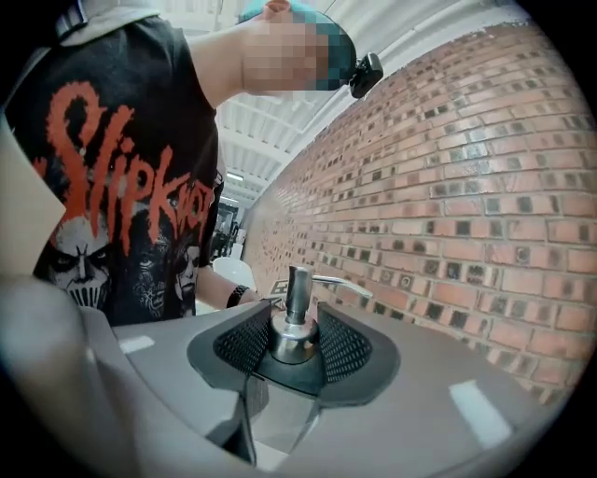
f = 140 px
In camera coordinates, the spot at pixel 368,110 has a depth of 70 centimetres.
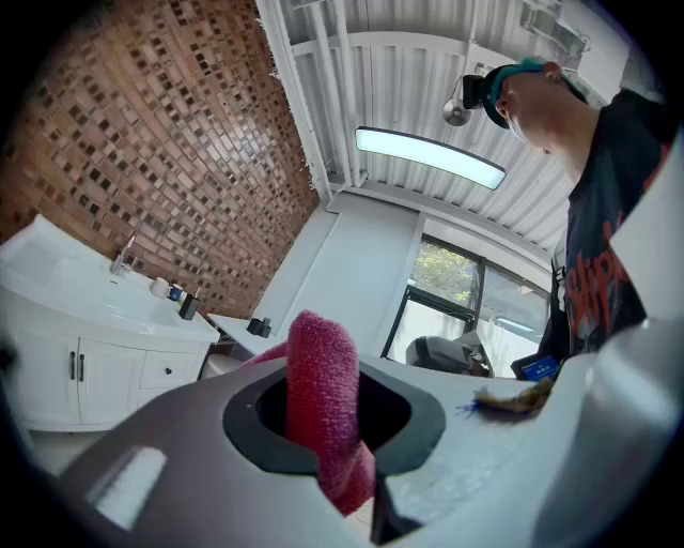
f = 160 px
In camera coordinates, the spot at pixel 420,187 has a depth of 184 centimetres.
